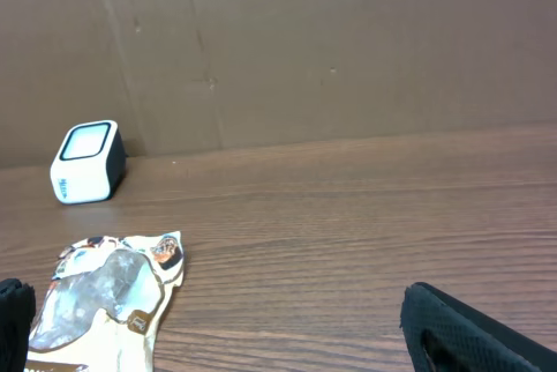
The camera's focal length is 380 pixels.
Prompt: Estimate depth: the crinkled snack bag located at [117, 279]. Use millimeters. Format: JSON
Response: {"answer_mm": 351}

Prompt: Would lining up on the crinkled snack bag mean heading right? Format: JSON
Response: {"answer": false}

